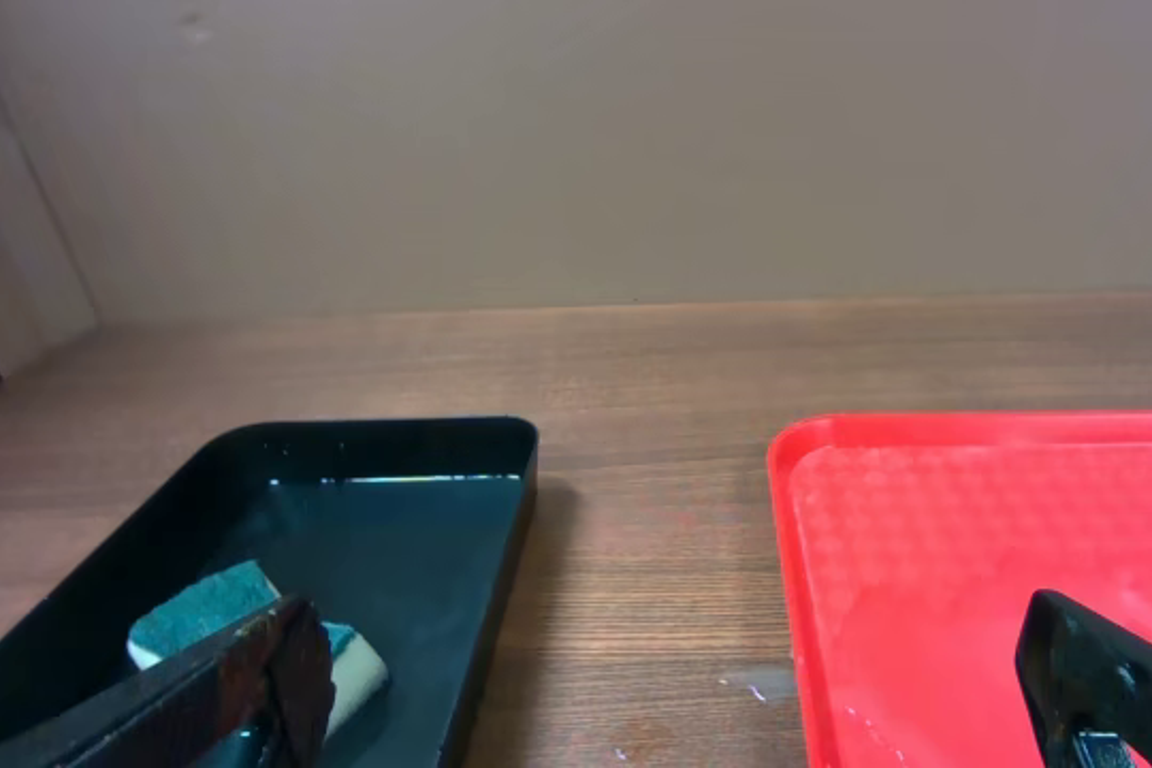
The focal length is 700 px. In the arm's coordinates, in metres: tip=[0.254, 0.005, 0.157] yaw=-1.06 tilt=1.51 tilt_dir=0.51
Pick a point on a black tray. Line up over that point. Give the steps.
Black tray: at (372, 508)
Spot straight below the gripper: below the picture
Gap right in the picture ≈ -0.172 m
Gap up in the picture ≈ 0.231 m
Picture right, in the arm's axes = (cos(yaw), sin(yaw)) = (cos(-1.06), sin(-1.06)) = (0.489, -0.872)
Picture up, in the arm's axes = (-sin(yaw), cos(yaw)) = (0.872, 0.489)
Move = gap right × picture right + gap up × picture up = -0.172 × (0.489, -0.872) + 0.231 × (0.872, 0.489) = (0.117, 0.263) m
New position = tip + move = (0.254, 0.005) + (0.117, 0.263) = (0.371, 0.268) m
Length of the move = √(0.117² + 0.263²) = 0.288 m
Lined up before the move (within 0.02 m)? 0.288 ≥ 0.02, so no
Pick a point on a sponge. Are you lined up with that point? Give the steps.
Sponge: at (231, 594)
Spot straight below the gripper: below the picture
Gap right in the picture ≈ -0.192 m
Gap up in the picture ≈ 0.142 m
Picture right, in the arm's axes = (cos(yaw), sin(yaw)) = (cos(-1.06), sin(-1.06)) = (0.489, -0.872)
Picture up, in the arm's axes = (-sin(yaw), cos(yaw)) = (0.872, 0.489)
Move = gap right × picture right + gap up × picture up = -0.192 × (0.489, -0.872) + 0.142 × (0.872, 0.489) = (0.030, 0.237) m
New position = tip + move = (0.254, 0.005) + (0.030, 0.237) = (0.284, 0.242) m
Length of the move = √(0.030² + 0.237²) = 0.239 m
Lined up (within 0.02 m)? 0.239 ≥ 0.02, so no
